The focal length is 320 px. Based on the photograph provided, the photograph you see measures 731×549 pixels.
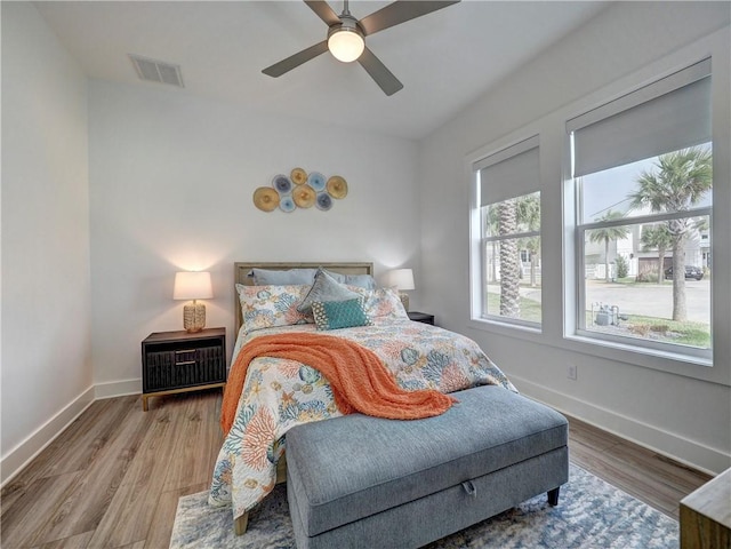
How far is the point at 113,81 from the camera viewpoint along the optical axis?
2.96m

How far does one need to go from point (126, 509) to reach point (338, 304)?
5.54ft

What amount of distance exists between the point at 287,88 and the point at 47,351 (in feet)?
9.46

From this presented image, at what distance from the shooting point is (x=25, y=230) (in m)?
2.01

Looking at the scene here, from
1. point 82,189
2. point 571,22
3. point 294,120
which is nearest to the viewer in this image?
point 571,22

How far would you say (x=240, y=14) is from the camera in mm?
2178

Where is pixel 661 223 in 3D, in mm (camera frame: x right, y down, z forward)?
(1937, -332, 2080)

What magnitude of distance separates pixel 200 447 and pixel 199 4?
2.93 metres

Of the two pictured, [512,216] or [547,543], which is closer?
[547,543]

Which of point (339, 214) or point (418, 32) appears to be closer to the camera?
point (418, 32)

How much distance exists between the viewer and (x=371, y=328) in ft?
8.16

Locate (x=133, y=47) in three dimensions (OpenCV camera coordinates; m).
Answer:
(-1.83, -1.78, 2.50)

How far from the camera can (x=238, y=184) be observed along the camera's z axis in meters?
3.42

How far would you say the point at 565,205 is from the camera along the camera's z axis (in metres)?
2.54

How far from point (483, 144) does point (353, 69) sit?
149 cm

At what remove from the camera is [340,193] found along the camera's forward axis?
387cm

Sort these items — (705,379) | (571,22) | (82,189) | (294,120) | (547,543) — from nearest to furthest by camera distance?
1. (547,543)
2. (705,379)
3. (571,22)
4. (82,189)
5. (294,120)

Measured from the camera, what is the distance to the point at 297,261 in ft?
12.0

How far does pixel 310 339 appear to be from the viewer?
2.00 m

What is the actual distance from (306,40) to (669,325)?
10.6ft

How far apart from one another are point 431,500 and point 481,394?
2.21 ft

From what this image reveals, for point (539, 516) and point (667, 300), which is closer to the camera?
point (539, 516)

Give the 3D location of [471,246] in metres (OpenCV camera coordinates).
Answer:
(1.16, -0.31, 3.49)
